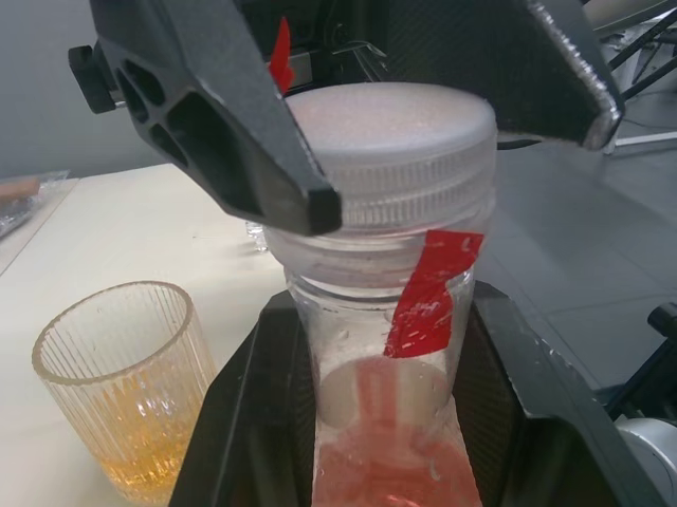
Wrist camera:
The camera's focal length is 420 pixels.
Q: whats closer to the camera the point at (126, 304) or the point at (121, 74)
A: The point at (121, 74).
Q: whats closer to the camera the point at (195, 254) or the point at (311, 348)
A: The point at (311, 348).
Q: whats closer to the camera the point at (665, 316) or the point at (15, 290)
A: The point at (15, 290).
